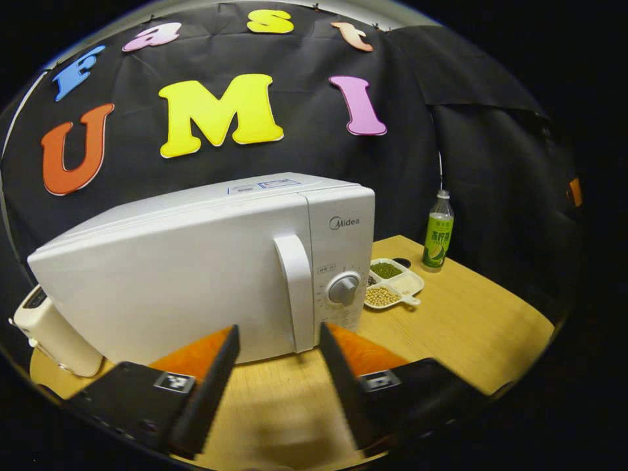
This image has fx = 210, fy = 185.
Question: Which one's nearer, the microwave oven at x=205, y=268 or the point at x=145, y=186? Answer in a sentence.
Answer: The microwave oven at x=205, y=268 sits closer.

Question: Depth-wise, which is further back, the point at x=275, y=218 or the point at x=326, y=372? Answer in a sentence.
Answer: The point at x=326, y=372 is further.

Question: From the camera, how far is the point at x=185, y=367? Tell me briefly.
Answer: 3 inches or so.

Question: So how far away from us is the point at x=348, y=318 in this picture? Answer in a sentence.
Answer: I'd estimate 11 inches.

Question: Roughly how far is the point at x=185, y=367 from the point at x=277, y=251 in the actual scene? Tell me briefly.
Answer: About 5 inches apart.

